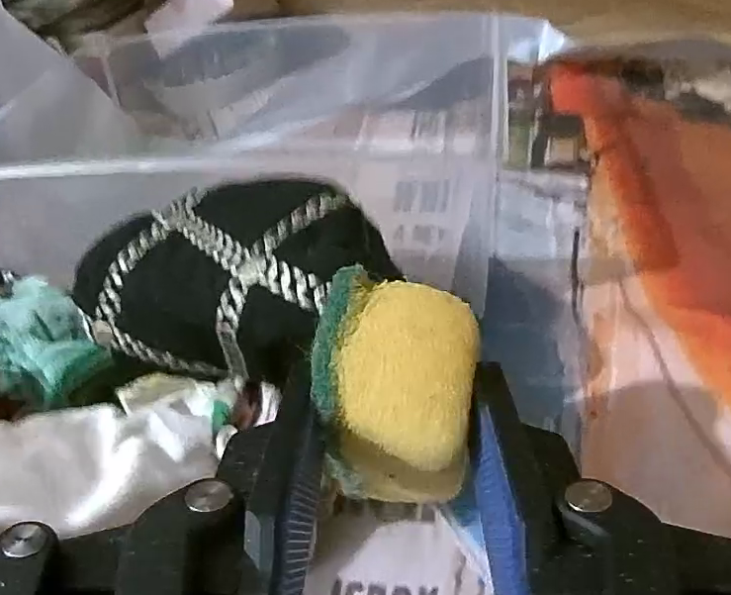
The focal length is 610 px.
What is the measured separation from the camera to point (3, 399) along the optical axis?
20.3 centimetres

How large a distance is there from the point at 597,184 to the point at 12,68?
37.9cm

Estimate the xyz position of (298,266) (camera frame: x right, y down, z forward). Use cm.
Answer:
(-1.7, -0.8, 15.7)

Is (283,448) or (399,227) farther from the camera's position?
(399,227)

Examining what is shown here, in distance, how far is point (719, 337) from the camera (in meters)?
0.197

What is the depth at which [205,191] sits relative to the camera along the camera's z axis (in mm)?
199

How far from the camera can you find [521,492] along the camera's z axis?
0.258ft

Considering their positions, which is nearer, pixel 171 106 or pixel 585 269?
pixel 585 269

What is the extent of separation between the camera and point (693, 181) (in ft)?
0.907

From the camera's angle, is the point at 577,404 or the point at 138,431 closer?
the point at 138,431

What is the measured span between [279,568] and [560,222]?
0.762ft

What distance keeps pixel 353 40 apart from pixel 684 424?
0.258 m

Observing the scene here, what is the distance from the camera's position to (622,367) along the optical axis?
19.8cm

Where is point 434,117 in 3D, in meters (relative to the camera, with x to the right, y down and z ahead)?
(0.042, -0.109, 0.357)

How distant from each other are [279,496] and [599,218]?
9.11 inches

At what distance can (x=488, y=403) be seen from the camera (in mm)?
106

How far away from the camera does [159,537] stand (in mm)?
69

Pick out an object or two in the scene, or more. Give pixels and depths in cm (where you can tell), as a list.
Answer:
- clear plastic box (111,195)
- white cloth (82,469): 13.7 cm
